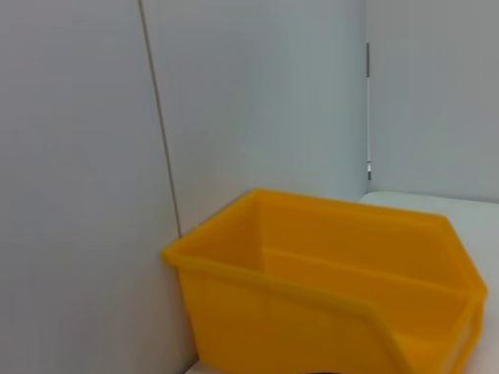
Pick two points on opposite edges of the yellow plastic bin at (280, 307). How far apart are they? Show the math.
Physical size ~ 25.8 cm
Opposite edges: (167, 249), (479, 335)
Size in pixels = sqrt((479 - 167)**2 + (335 - 249)**2) = 324 px
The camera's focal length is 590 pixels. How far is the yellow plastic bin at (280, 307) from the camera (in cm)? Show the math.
Depth = focal length * physical size / size in pixels = 590 * 25.8 / 324 = 47.0 cm
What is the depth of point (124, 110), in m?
0.421
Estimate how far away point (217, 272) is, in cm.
45.1
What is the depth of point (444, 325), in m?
0.497
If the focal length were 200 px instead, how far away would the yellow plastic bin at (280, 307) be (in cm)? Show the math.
Depth = focal length * physical size / size in pixels = 200 * 25.8 / 324 = 15.9 cm
